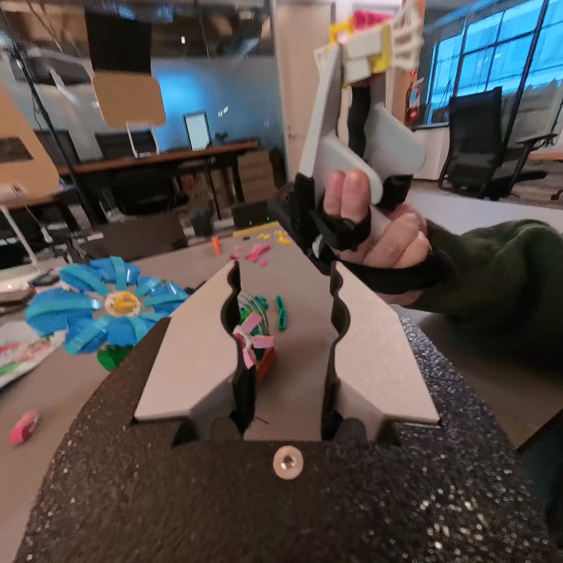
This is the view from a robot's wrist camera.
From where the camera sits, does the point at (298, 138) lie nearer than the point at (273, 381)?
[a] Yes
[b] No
[b]
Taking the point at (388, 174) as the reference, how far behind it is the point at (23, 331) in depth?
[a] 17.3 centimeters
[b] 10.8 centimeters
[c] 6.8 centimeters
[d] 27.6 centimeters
[a]
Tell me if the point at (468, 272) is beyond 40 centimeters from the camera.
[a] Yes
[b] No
[b]
